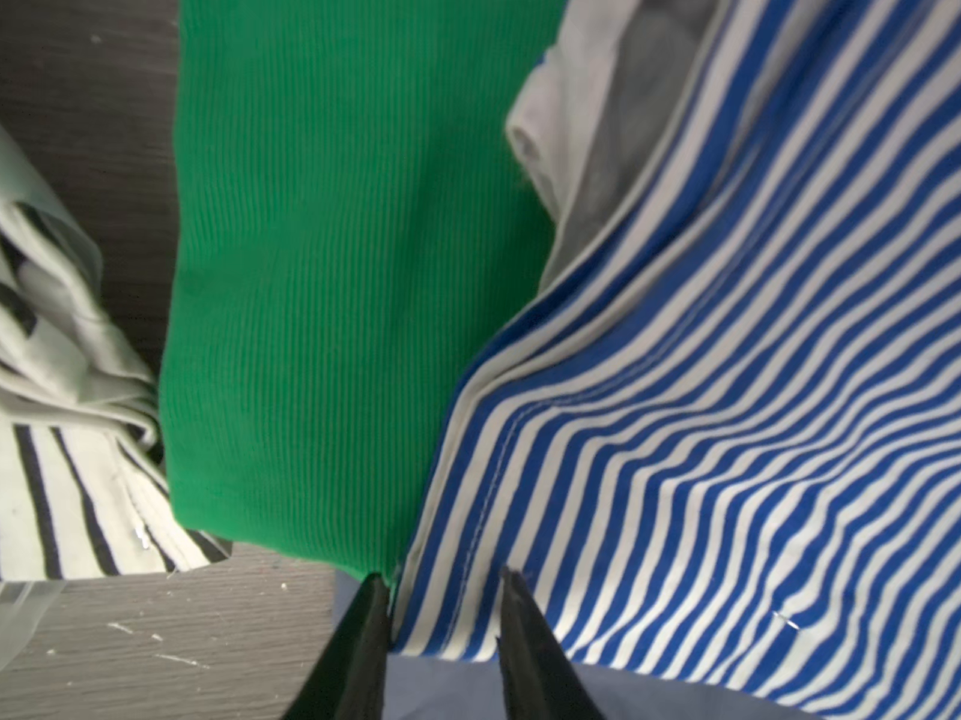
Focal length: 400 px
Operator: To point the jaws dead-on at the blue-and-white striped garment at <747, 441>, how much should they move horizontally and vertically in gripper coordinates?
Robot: Right by 0.071 meters / up by 0.026 meters
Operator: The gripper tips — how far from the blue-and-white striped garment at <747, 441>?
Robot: 0.078 meters
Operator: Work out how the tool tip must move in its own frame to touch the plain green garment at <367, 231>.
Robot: Left by 0.023 meters / up by 0.071 meters / forward by 0.035 meters
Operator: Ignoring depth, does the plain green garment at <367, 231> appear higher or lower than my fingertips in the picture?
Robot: Higher
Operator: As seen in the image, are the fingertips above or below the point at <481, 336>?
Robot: Below
